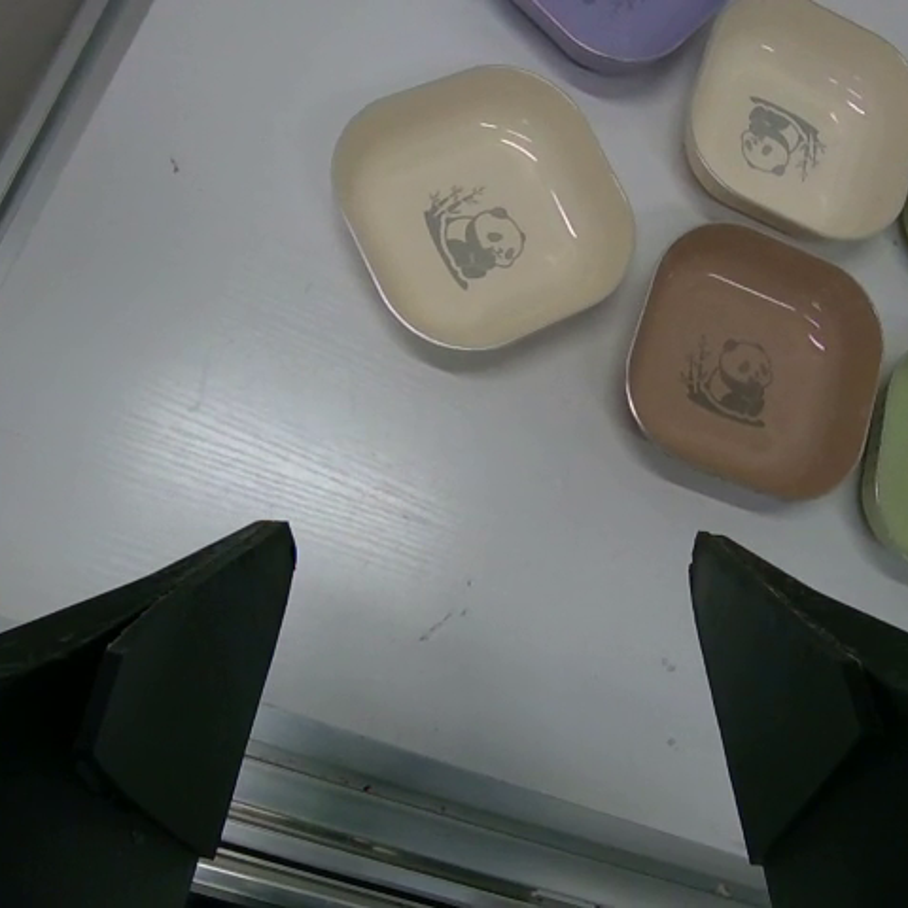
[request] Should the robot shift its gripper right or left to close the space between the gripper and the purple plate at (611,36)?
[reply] Right
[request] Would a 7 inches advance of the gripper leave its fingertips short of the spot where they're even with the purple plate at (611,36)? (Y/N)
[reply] Y
